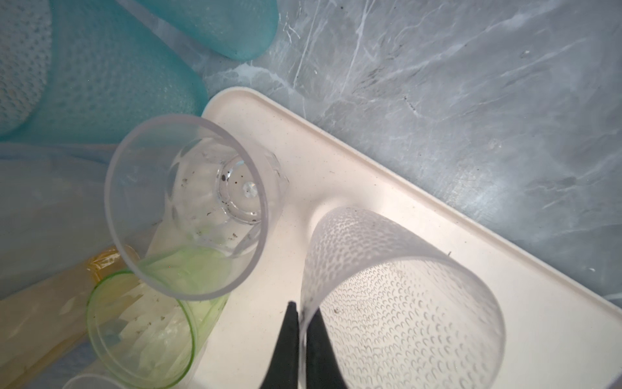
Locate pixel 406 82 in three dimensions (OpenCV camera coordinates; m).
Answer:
(0.078, -0.076, 0.164)

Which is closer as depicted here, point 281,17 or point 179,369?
point 179,369

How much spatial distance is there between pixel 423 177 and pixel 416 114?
0.149 ft

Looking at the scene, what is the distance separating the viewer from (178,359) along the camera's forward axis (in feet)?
0.476

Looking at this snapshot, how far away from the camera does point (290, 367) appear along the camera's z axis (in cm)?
6.2

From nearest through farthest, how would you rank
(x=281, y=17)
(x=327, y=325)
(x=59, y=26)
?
(x=59, y=26)
(x=327, y=325)
(x=281, y=17)

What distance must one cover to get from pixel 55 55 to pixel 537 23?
265 mm

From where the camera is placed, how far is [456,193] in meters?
0.169

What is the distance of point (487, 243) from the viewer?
168 millimetres

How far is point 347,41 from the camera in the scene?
0.167 metres

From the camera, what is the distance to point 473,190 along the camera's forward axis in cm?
16.7

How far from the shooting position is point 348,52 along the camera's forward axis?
0.168 meters

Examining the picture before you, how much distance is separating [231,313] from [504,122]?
10.67 inches

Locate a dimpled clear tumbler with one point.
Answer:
[403, 302]

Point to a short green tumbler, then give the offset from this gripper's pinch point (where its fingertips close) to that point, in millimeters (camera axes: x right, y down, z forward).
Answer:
(141,330), offset (-117, 44, 64)

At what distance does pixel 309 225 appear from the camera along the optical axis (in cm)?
18.7

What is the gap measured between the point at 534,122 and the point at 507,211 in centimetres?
6.2

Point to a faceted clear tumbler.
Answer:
[189, 208]

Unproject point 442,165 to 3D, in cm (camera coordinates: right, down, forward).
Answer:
(10.7, -1.8, 16.8)

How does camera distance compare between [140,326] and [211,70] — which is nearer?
[140,326]
